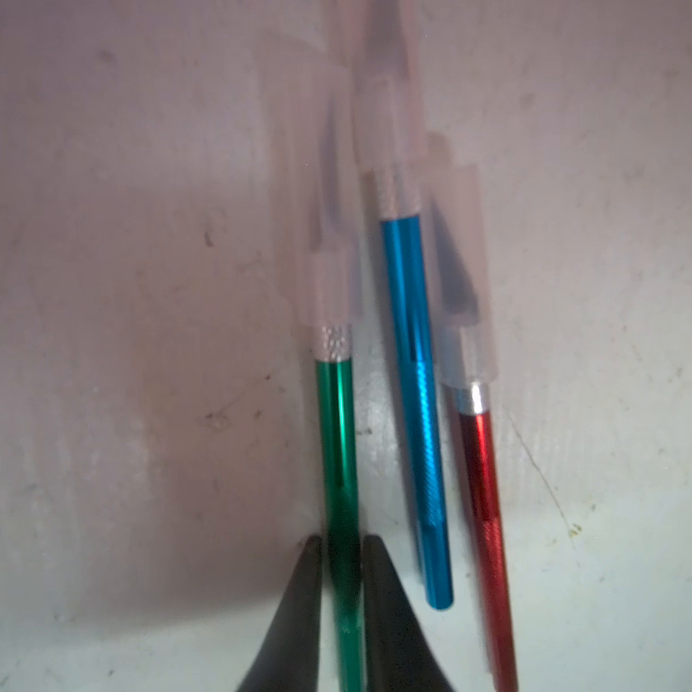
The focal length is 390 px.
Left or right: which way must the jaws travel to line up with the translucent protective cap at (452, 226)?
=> right
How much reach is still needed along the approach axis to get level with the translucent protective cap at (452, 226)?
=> 1.7 cm
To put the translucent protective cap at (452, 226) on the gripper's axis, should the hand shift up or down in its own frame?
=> up
